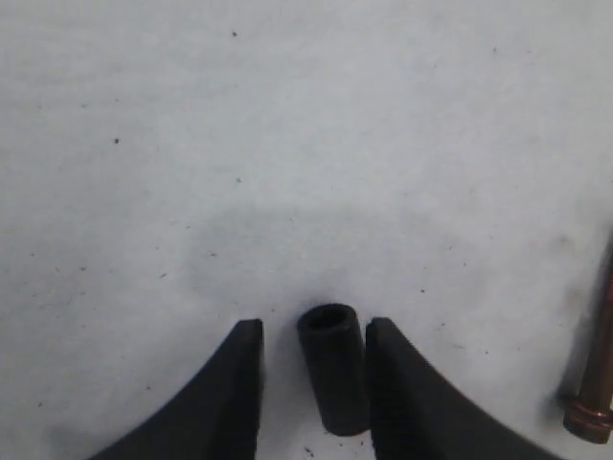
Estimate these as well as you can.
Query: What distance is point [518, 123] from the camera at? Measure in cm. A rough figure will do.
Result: Close to 15 cm.
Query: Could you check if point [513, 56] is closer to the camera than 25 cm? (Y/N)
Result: Y.
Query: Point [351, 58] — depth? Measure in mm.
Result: 132 mm from the camera.
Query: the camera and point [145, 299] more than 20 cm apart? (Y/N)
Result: N.
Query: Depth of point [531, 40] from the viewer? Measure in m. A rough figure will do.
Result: 0.14 m, roughly.
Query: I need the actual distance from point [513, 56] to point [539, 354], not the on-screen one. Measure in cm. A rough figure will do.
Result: About 11 cm, straight-line.
